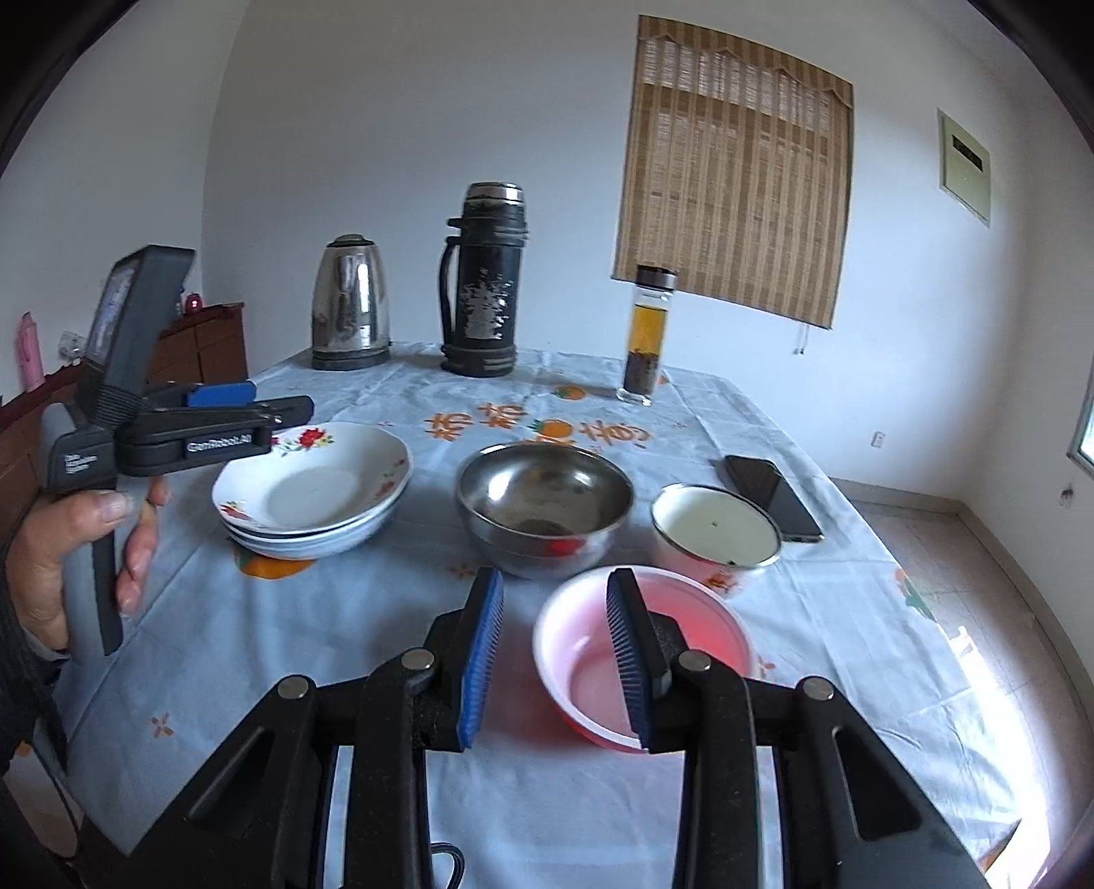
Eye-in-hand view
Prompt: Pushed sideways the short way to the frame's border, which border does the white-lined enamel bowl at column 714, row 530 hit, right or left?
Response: right

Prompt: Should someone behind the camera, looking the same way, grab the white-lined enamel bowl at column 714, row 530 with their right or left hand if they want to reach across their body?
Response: left

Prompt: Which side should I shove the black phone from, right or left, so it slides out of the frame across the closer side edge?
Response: left

